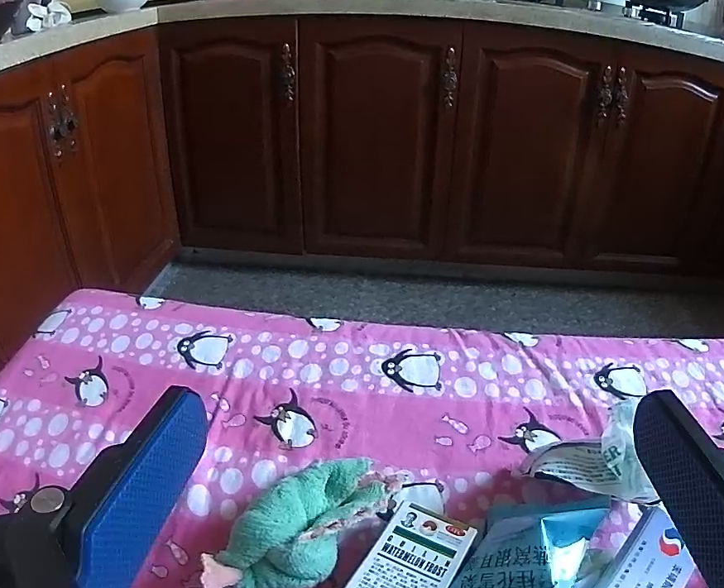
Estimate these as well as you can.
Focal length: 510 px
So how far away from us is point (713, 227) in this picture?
50.3 in

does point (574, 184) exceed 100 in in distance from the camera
no

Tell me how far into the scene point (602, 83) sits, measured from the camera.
43.3 in

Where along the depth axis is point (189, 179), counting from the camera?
54.7 in

